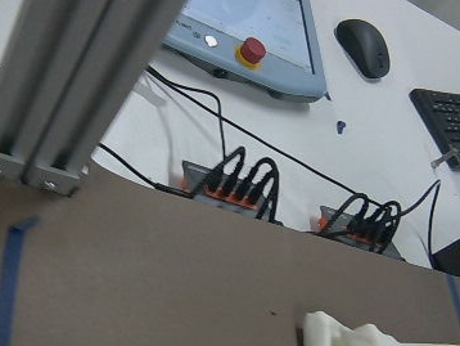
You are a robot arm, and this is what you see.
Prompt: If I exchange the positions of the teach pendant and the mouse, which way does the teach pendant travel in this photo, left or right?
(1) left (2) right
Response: (2) right

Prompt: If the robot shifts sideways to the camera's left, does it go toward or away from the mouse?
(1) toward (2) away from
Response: (2) away from

